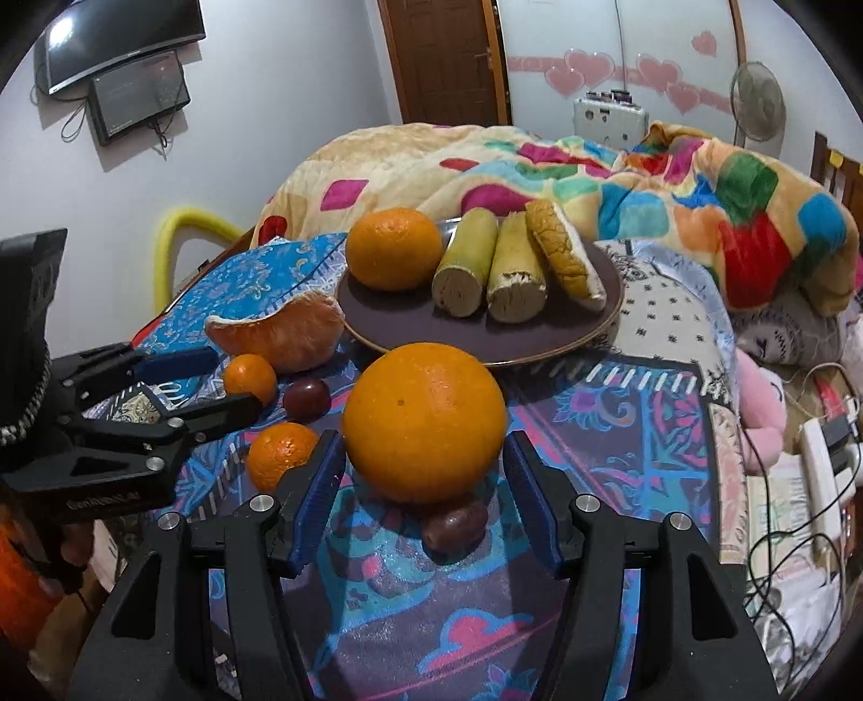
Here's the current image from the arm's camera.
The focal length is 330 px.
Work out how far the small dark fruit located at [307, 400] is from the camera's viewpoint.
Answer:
167 mm.
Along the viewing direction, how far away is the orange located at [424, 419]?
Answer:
106 mm.
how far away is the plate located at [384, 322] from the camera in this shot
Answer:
207 mm.
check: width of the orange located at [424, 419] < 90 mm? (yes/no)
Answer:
Yes.
